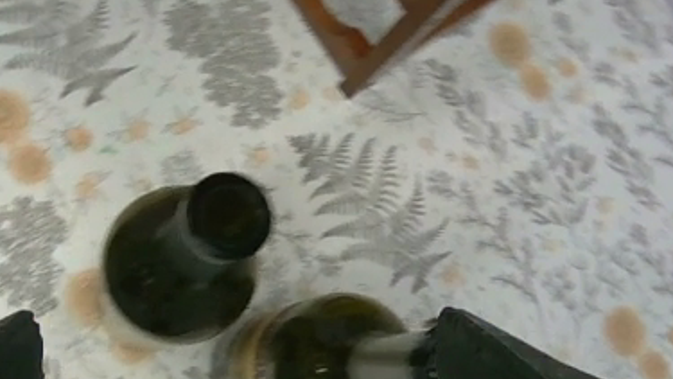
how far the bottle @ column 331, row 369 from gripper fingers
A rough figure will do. It's 18 cm.
